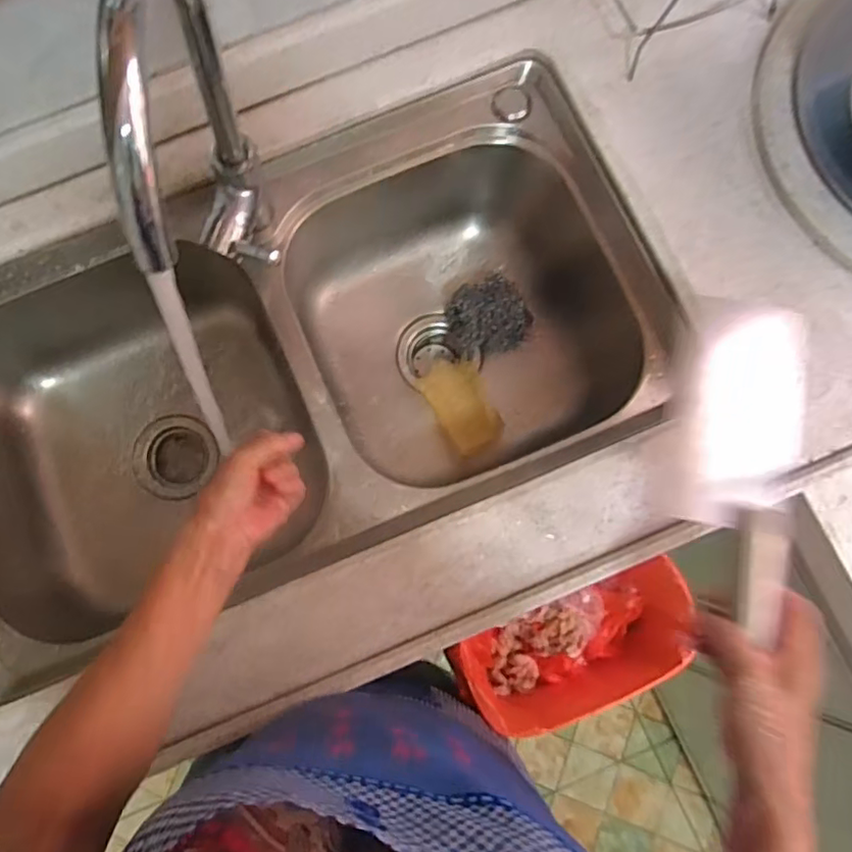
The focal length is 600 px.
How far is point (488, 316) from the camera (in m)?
0.735
